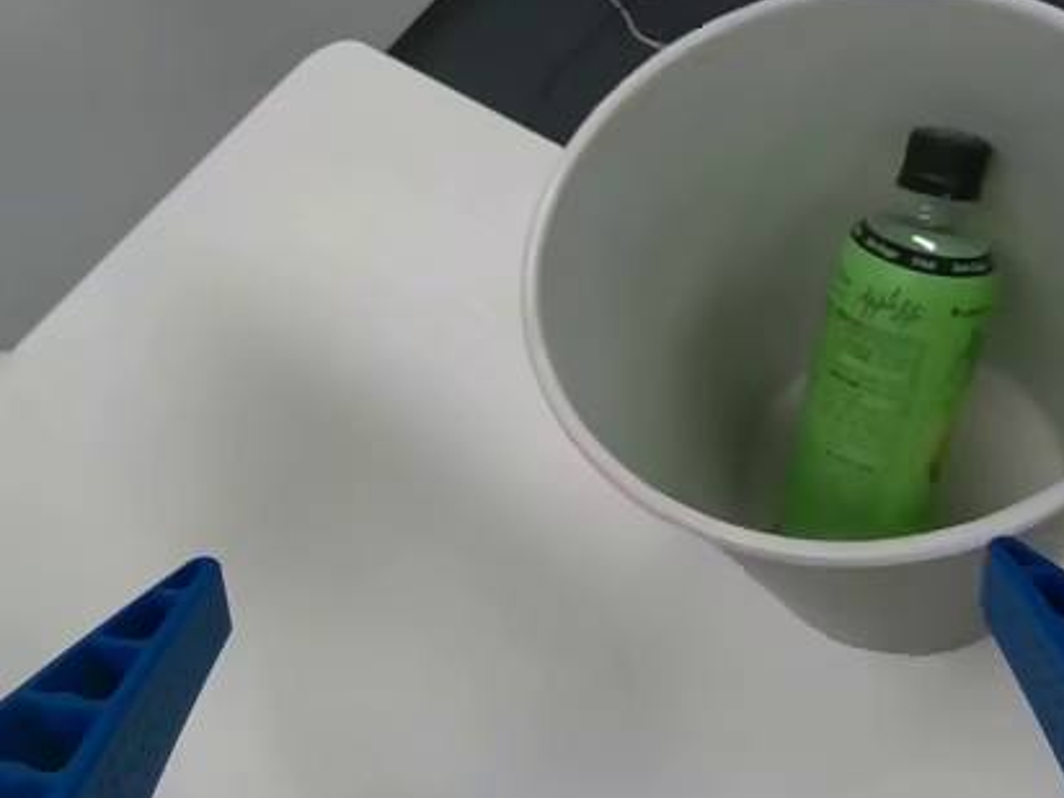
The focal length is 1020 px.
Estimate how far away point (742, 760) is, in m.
0.45
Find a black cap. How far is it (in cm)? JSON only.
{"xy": [949, 163], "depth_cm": 37.1}
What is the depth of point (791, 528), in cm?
42.9
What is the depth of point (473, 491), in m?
0.56
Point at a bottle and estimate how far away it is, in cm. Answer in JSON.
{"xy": [905, 318], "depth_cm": 37.4}
